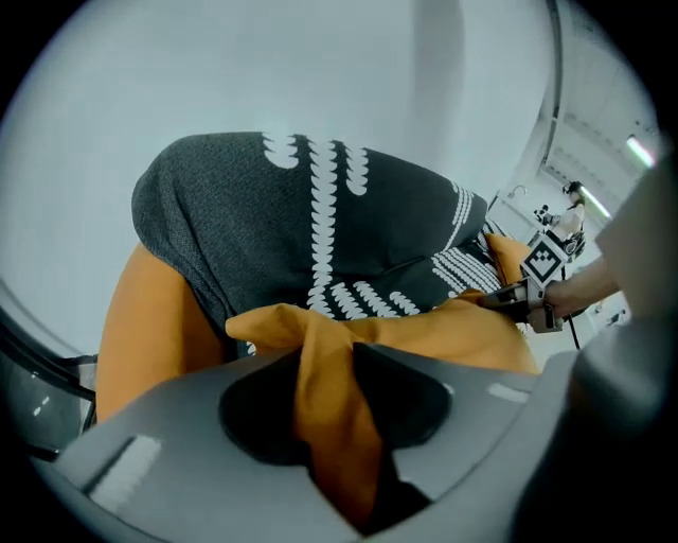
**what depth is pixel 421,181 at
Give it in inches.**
12.9

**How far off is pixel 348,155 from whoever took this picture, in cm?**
20.7

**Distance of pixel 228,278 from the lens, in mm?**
184

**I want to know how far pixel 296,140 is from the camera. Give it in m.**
0.161

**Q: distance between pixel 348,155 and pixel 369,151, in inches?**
1.7

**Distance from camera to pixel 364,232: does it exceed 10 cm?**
yep

